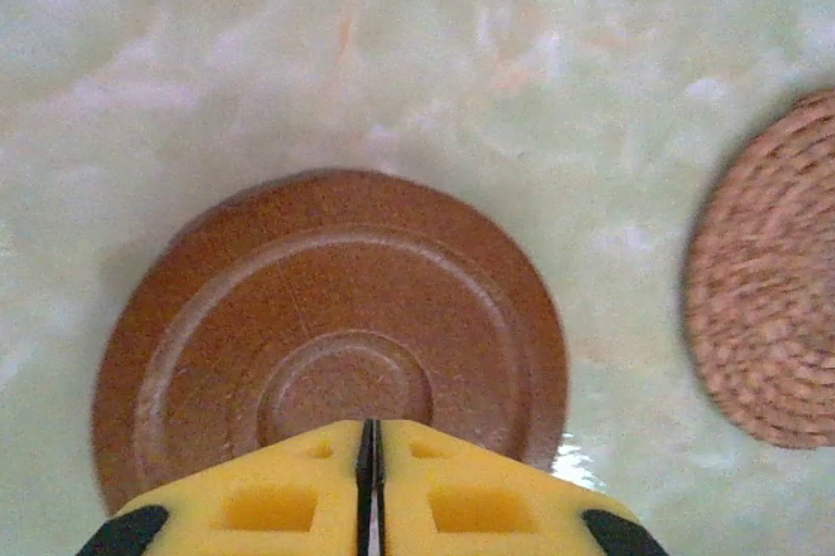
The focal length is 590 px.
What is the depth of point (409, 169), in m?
0.14
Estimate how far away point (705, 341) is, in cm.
16.0
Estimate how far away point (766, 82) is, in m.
0.16
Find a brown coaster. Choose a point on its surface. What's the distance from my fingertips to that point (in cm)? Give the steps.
Where the fingertips would meet: at (373, 411), depth ≈ 9.5 cm
Brown coaster: at (766, 259), depth ≈ 16.1 cm
Forward = object depth - fingertip depth = 16.1 - 9.5 = 6.6 cm
Right of the fingertips ≈ 10.9 cm
Down from the fingertips ≈ -2.1 cm
Total distance = sqrt(forward^2 + right^2 + down^2) = sqrt(6.6^2 + 10.9^2 + (-2.1)^2) = 12.9 cm
